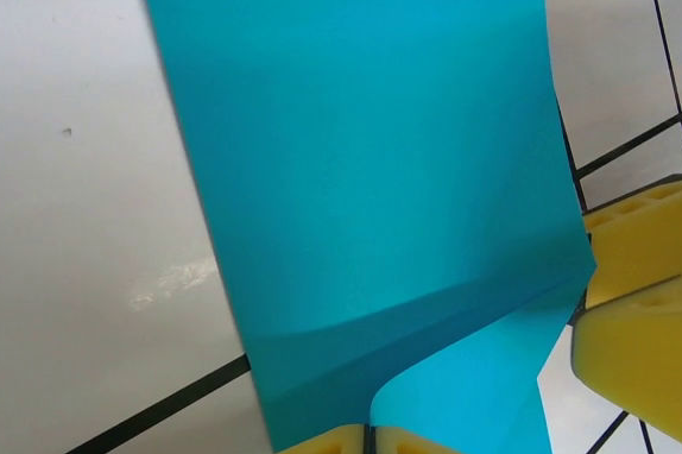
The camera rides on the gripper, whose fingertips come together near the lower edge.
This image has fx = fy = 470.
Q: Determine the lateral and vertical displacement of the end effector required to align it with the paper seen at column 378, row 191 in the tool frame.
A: 0.2 cm to the right, 3.7 cm up
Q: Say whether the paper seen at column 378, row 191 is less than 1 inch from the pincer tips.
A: no
